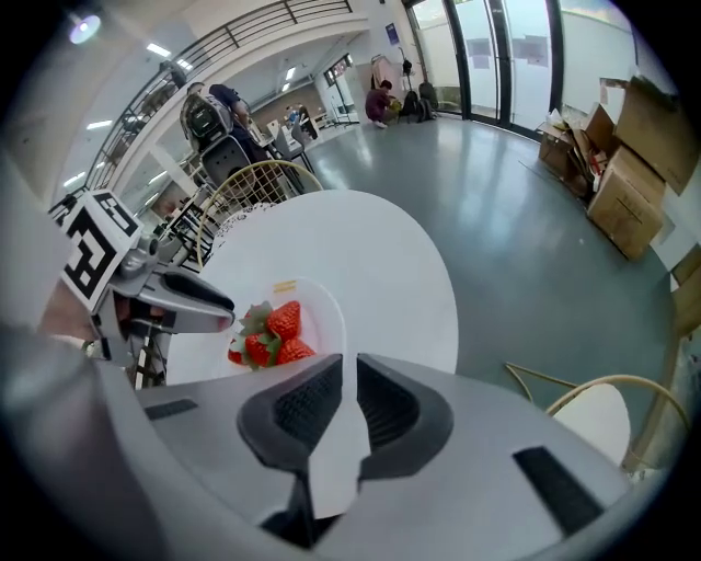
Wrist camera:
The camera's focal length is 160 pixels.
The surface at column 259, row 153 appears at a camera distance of 102.4 cm.
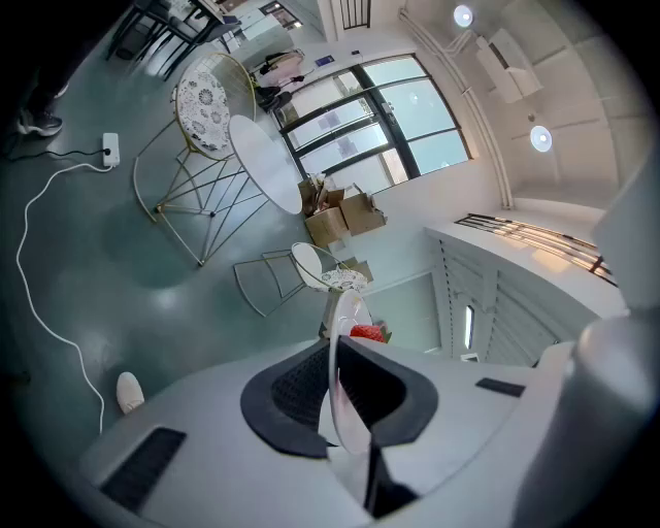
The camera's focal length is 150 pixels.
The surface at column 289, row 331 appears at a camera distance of 129.4 cm.
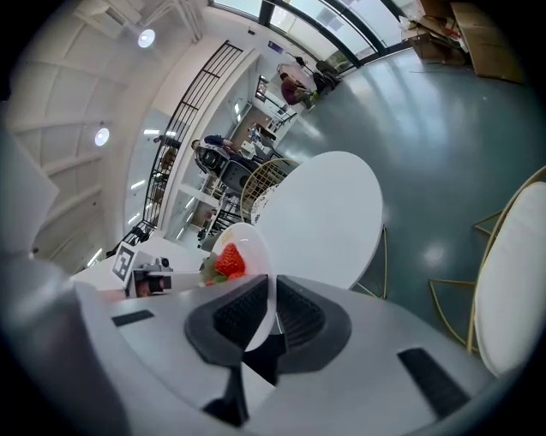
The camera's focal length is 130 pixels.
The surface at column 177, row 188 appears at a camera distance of 424.7 cm.
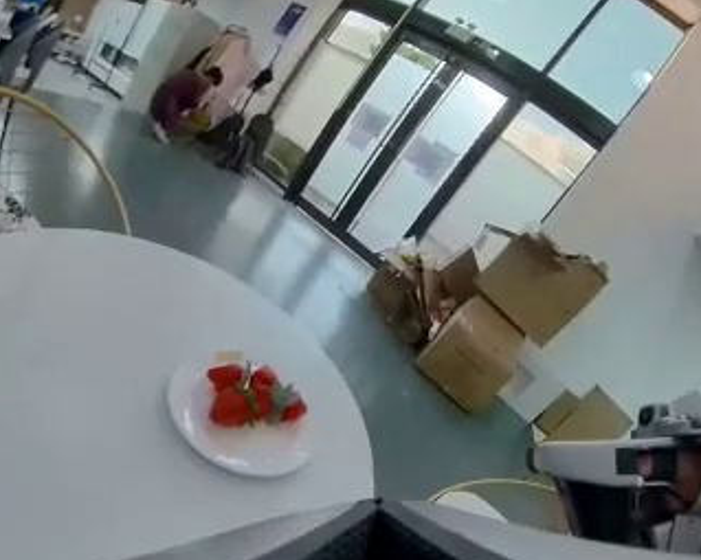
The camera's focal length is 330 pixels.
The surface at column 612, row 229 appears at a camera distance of 256.8 cm.
